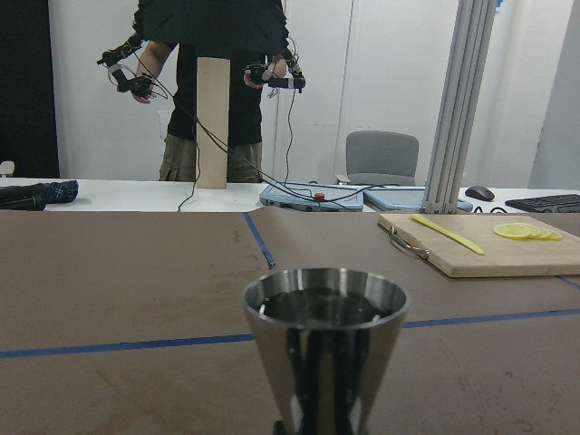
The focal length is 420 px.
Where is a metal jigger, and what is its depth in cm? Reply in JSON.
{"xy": [335, 348], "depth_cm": 17.3}
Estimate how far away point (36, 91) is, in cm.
213.9
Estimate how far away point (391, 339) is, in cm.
18.6
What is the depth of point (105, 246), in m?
0.574
